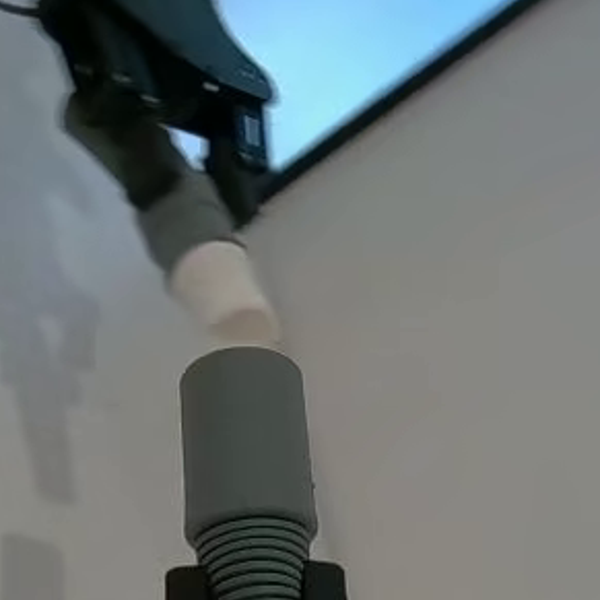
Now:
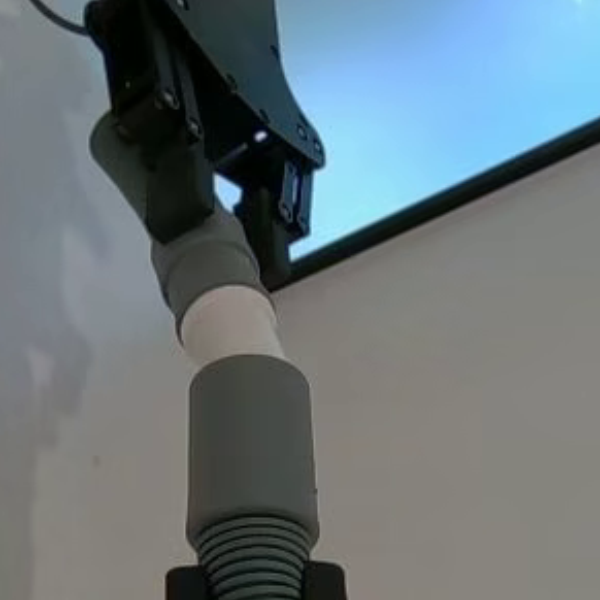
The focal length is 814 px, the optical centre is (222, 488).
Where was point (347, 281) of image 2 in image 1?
[330, 188]
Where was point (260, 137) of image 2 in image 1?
[209, 87]
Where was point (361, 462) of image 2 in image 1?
[369, 365]
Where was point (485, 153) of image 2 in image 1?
[449, 30]
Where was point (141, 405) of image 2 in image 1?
[150, 349]
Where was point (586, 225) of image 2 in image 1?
[558, 89]
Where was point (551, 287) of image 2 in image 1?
[530, 159]
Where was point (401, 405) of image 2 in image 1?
[399, 303]
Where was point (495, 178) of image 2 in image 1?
[462, 55]
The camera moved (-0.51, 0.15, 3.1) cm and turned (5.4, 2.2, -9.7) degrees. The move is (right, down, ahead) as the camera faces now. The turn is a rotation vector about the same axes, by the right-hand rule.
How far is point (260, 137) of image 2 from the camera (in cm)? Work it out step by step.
Match in image 1: (209, 87)
Lens distortion: small
Without the rotation = (209, 87) rotated by (-5.4, -2.2, 9.7) degrees = (238, 179)
Parallax in y = 179 − 137 = 42 px
Pixels from centre = 179 − 488 = -309 px
Depth = (focal length × move down − pixels from centre × move ahead) / parallax = (814 × 0.15 − (-309) × 3.1) / 42 = (122.1 − (-957.9)) / 42 = 1080 / 42 = 25.7 cm
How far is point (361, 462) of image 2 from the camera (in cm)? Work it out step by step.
Match in image 1: (369, 365)
Lens distortion: small
Without the rotation = (369, 365) rotated by (-5.4, -2.2, 9.7) degrees = (348, 466)
Parallax in x = 348 − 361 = -13 px
Pixels from centre = 348 − 222 = 126 px
Depth = (focal length × move right − pixels from centre × move ahead) / parallax = (814 × (-0.51) − 126 × 3.1) / (-13) = (-415.14 − 390.6) / (-13) = -805.74 / (-13) = 62.0 cm
